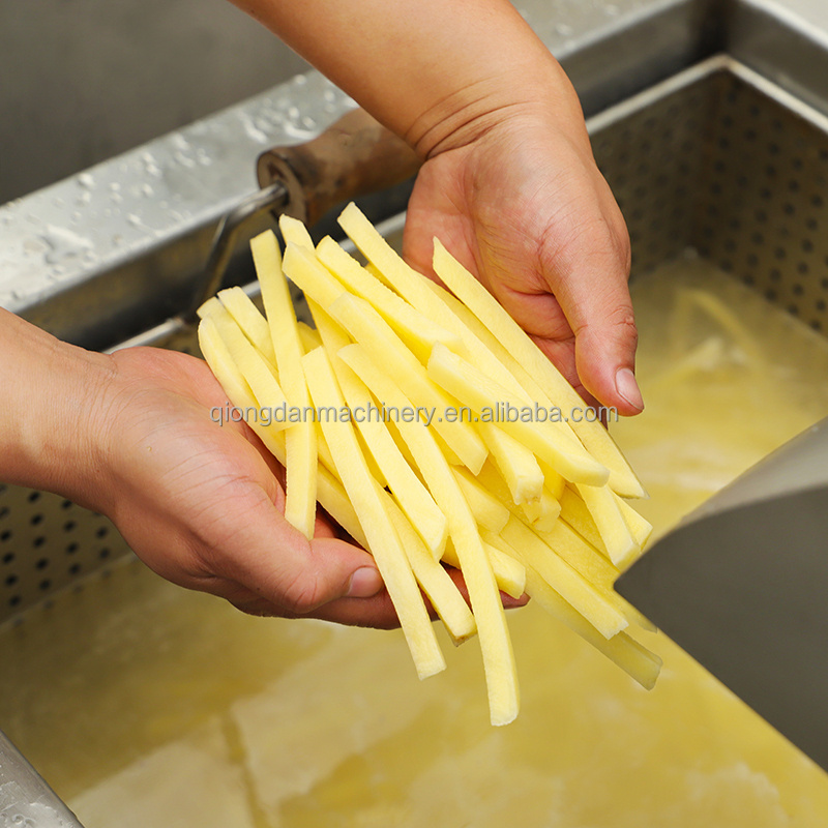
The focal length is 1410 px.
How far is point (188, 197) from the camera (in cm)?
57.3
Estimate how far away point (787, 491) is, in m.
0.36
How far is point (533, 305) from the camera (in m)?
0.53
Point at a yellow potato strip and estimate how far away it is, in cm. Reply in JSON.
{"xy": [461, 540], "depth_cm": 46.0}
